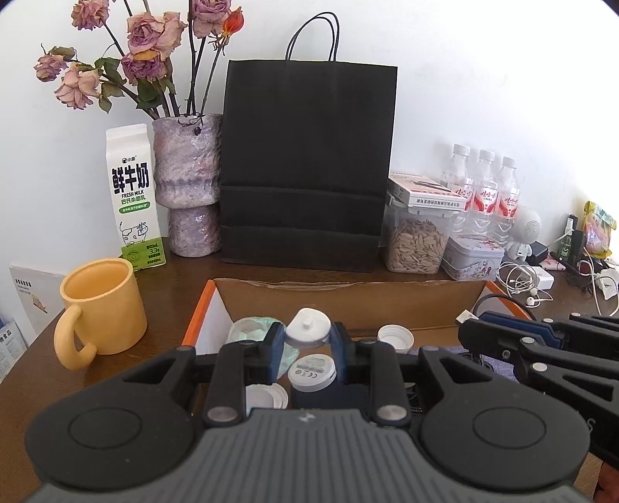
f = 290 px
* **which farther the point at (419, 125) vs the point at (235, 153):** point at (419, 125)
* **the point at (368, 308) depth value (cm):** 31.3
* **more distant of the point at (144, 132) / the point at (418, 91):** point at (418, 91)
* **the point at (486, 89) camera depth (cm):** 42.7
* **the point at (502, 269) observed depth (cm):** 48.5
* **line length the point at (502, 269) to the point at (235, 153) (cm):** 53.8
